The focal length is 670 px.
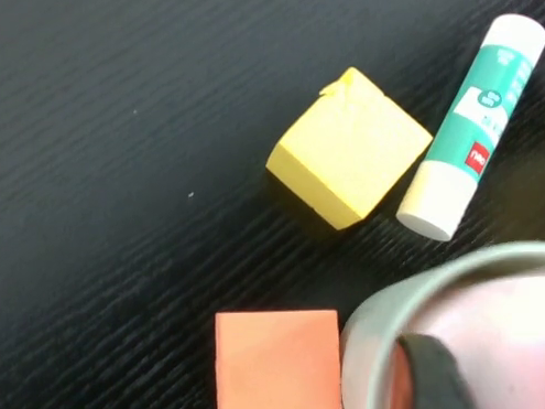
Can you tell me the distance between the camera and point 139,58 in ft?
0.840

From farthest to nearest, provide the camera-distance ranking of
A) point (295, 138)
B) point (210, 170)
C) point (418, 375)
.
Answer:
point (210, 170) > point (295, 138) > point (418, 375)

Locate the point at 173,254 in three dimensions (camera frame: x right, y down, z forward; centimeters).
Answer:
(-3.6, 1.8, 24.3)

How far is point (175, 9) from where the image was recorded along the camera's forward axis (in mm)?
262

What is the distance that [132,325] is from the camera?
0.236m

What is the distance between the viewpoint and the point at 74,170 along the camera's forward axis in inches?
9.88

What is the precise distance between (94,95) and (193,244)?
0.070 meters

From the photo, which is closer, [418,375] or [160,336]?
[418,375]

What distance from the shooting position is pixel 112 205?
0.250 m

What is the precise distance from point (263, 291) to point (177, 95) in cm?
8.3

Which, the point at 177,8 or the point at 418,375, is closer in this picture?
the point at 418,375

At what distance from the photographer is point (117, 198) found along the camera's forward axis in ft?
0.823

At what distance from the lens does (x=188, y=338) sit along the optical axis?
23.7cm

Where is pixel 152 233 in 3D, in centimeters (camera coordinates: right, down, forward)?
(-4.5, 1.1, 24.9)

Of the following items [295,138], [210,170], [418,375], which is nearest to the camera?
[418,375]

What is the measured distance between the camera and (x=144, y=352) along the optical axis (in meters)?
0.234

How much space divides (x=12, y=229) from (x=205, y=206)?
71 millimetres

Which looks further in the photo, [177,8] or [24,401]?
[177,8]

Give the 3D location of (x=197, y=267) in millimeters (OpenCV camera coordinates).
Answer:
(-27, 23, 243)

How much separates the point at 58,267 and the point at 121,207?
0.103ft

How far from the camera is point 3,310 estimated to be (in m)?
0.238

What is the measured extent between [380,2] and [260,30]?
0.051 metres

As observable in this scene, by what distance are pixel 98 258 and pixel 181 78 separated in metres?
0.075
